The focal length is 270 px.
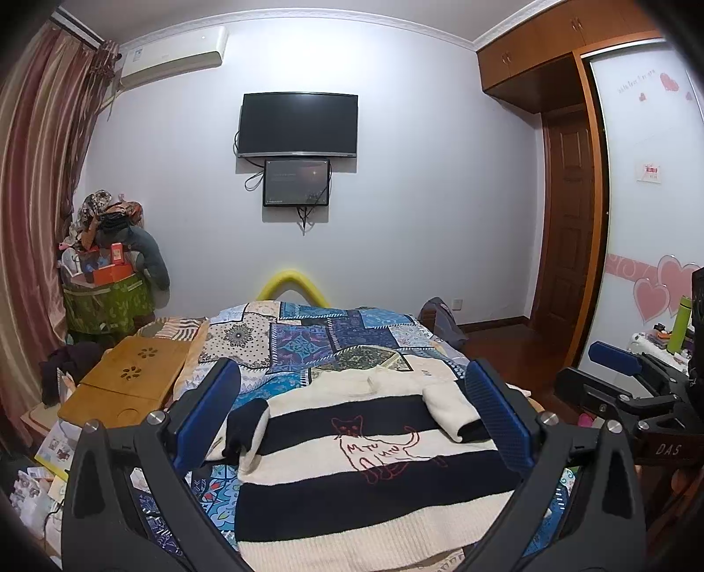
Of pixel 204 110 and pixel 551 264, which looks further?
pixel 551 264

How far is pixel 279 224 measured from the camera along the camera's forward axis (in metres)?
1.597

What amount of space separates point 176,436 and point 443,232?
1953 millimetres

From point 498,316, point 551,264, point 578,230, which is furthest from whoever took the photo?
point 498,316

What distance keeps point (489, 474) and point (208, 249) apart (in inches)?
68.84

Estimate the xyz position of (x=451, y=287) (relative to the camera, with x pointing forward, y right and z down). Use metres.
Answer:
(1.965, 0.752, 0.024)

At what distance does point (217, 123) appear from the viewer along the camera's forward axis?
52.67 inches

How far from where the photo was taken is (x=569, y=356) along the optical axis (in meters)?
1.091

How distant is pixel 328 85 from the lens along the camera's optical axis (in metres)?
1.410

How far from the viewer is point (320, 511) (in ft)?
0.721

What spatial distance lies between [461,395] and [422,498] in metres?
0.258

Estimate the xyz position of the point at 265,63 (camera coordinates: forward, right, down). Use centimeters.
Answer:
(127.7, -57.8, -145.9)

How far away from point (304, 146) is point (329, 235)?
0.580 metres

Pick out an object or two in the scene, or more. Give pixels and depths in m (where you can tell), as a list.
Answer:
- slotted wooden lap tray (127, 383)
- dark television (298, 124): 1.399 m
- sweater (365, 475): 0.272 m

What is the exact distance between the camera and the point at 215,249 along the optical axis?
1.545 meters

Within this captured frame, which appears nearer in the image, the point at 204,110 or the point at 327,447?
the point at 327,447

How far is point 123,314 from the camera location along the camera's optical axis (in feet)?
3.605

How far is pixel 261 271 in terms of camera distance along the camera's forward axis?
5.391ft
